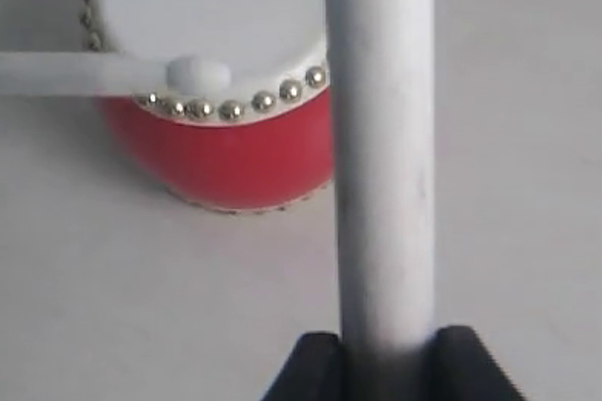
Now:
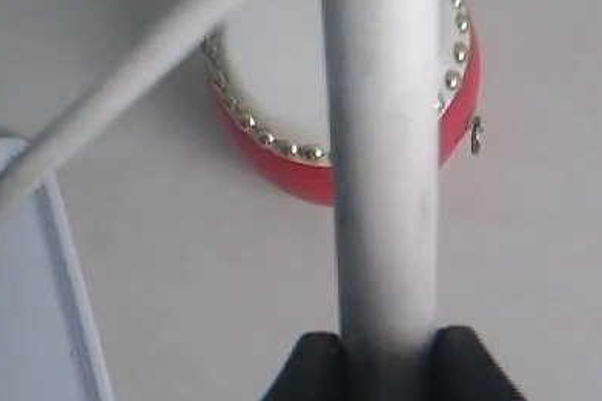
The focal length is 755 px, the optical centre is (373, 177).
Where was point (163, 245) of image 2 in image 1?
[37, 276]
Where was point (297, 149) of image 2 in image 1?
[182, 107]
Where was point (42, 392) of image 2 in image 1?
out of view
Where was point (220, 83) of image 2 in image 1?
[95, 47]
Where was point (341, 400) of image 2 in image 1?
on the gripper
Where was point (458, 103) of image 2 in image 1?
hidden
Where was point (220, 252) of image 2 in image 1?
[105, 279]
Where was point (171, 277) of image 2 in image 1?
[45, 312]
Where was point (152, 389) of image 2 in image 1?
out of view
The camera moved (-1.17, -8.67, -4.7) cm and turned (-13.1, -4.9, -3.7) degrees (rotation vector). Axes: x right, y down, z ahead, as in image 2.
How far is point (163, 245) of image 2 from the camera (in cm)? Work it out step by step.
Same point in image 1: (37, 276)
Lens distortion: small
Corrected for the turn = (37, 276) rotated by (13.1, 4.9, 3.7) degrees = (112, 83)
Disparity in y = 83 − 245 = -162 px
Pixels from centre = 83 − 177 = -94 px
Depth = (focal length × move down − pixels from centre × move ahead) ÷ disparity = (755 × (-8.67) − (-94) × (-4.7)) ÷ (-162) = (-6545.85 − 441.8) ÷ (-162) = -6987.65 ÷ (-162) = 43.1 cm
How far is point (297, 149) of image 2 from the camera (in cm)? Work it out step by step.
Same point in image 1: (182, 107)
Lens distortion: small
Corrected for the turn = (182, 107) rotated by (13.1, 4.9, 3.7) degrees = (253, -82)
Disparity in y = -82 − 149 = -231 px
Pixels from centre = -82 − 177 = -259 px
Depth = (focal length × move down − pixels from centre × move ahead) ÷ disparity = (755 × (-8.67) − (-259) × (-4.7)) ÷ (-231) = (-6545.85 − 1217.3) ÷ (-231) = -7763.15 ÷ (-231) = 33.6 cm
